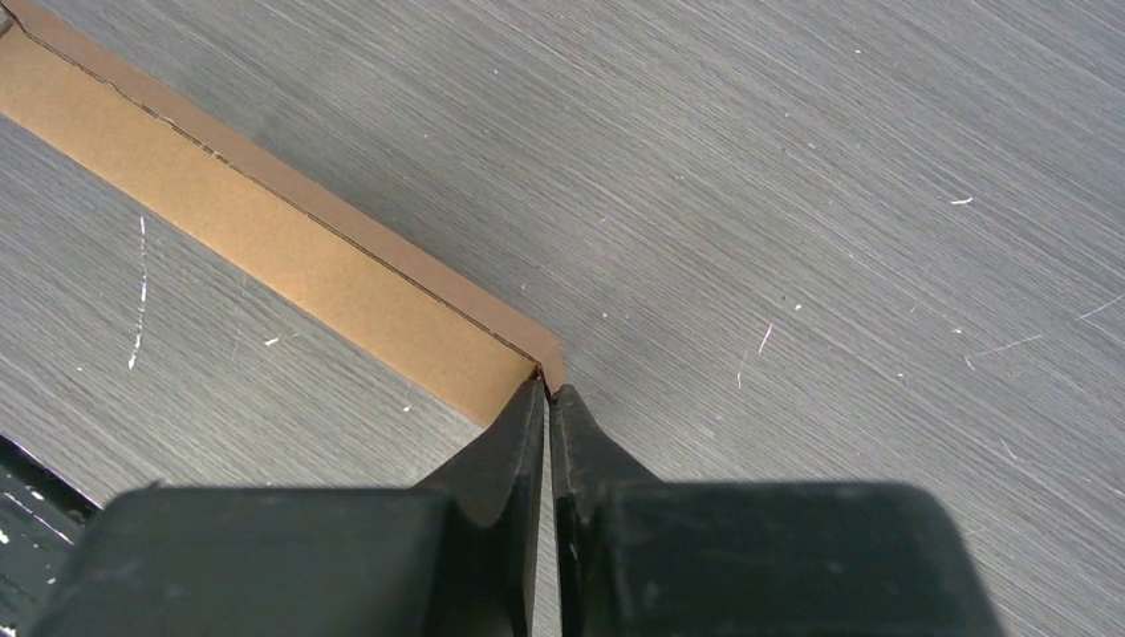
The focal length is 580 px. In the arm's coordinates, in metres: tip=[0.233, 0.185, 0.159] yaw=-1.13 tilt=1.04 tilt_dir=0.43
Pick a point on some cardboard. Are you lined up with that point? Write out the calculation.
Cardboard: pixel (307, 244)
Spot straight below the gripper: (543, 409)
Error right in the picture ≈ -0.067 m
Error up in the picture ≈ 0.043 m
Picture right, in the arm's axes = (cos(yaw), sin(yaw)) = (cos(-1.13), sin(-1.13)) = (0.427, -0.904)
Picture up, in the arm's axes = (-sin(yaw), cos(yaw)) = (0.904, 0.427)
Move = error right × picture right + error up × picture up = -0.067 × (0.427, -0.904) + 0.043 × (0.904, 0.427) = (0.010, 0.079) m
Goal = tip + move = (0.233, 0.185) + (0.010, 0.079) = (0.243, 0.264) m
Length of the move = √(0.010² + 0.079²) = 0.080 m
Lined up (within 0.02 m)? 0.080 ≥ 0.02, so no
